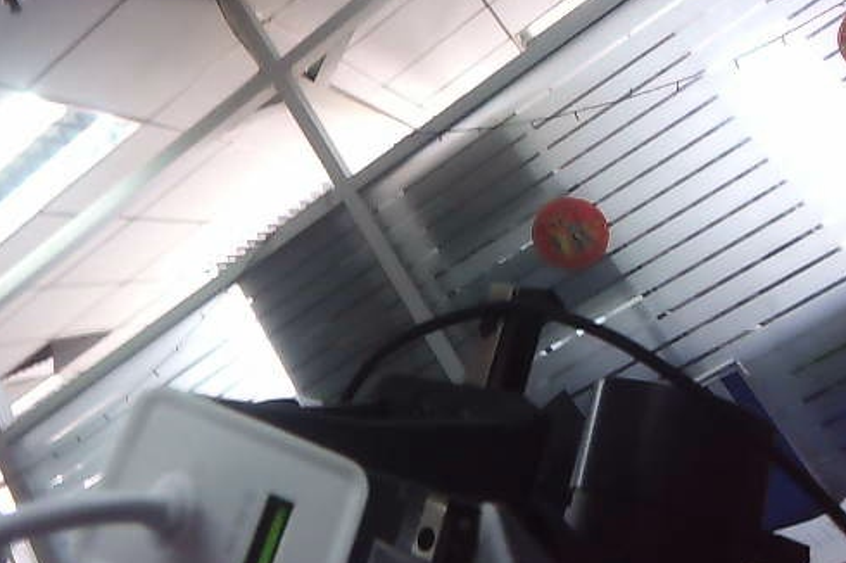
What's the approach-axis offset to the white power strip from the fingertips? 20 millimetres.
Report the white power strip's offset above or below the gripper's aim line in the end effector's frame. Down 30 millimetres.
